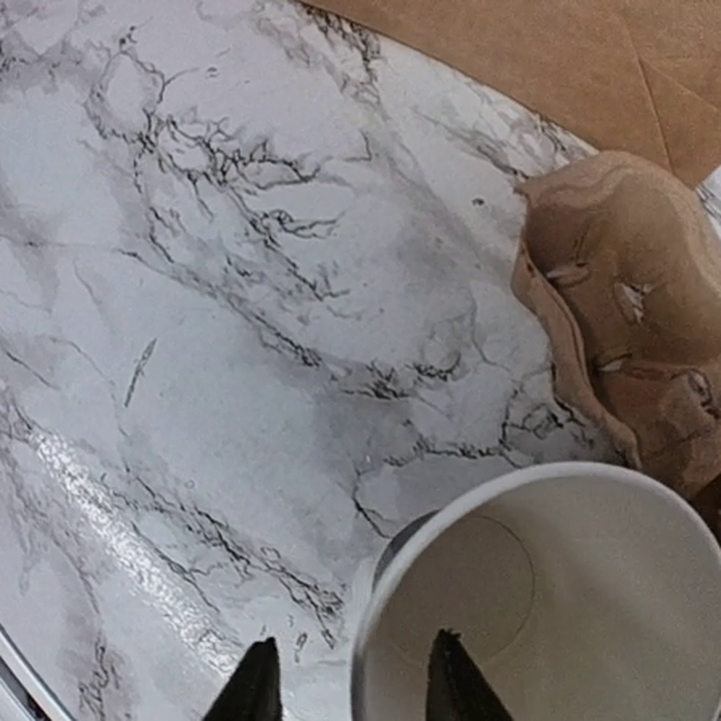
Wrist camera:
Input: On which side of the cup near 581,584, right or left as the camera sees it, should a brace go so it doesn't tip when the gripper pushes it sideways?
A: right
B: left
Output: A: right
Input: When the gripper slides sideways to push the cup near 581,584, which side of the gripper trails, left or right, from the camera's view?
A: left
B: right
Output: A: left
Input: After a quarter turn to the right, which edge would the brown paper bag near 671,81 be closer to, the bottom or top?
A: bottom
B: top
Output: A: bottom
